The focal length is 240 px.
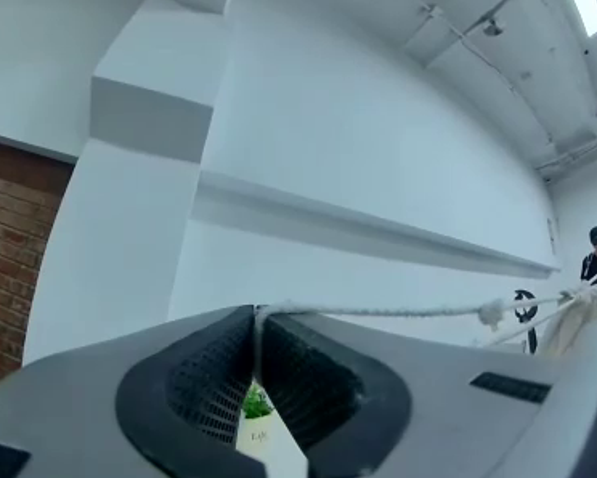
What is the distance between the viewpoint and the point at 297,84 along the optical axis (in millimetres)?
1076

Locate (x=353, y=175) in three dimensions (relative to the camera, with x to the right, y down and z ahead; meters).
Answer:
(0.271, -0.296, 1.145)

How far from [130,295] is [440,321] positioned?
5.704 feet

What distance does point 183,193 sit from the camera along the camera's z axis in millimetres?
717

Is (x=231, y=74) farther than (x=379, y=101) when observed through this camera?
No

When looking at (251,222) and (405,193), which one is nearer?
(251,222)

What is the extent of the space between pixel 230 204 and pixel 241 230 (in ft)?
0.39

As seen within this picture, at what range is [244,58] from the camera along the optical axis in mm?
950

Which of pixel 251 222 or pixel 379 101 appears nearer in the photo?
pixel 251 222

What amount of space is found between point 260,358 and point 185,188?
2.408 ft

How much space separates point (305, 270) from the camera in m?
1.12

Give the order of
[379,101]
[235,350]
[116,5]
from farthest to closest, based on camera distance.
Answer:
[379,101]
[116,5]
[235,350]

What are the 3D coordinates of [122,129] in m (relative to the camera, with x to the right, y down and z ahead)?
(-0.564, -0.342, 0.599)

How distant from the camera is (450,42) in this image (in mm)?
1539

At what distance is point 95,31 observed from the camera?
602 mm

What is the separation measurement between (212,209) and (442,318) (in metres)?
1.58

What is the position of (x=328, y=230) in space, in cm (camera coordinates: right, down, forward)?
(14.6, -4.2, 121.5)

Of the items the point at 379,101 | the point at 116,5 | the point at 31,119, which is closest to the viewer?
the point at 31,119

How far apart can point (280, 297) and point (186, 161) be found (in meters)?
0.67

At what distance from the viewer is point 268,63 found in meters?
1.01

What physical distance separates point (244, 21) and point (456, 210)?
1787mm

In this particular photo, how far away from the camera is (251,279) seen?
0.99 m

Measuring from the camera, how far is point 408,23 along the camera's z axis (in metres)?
1.44
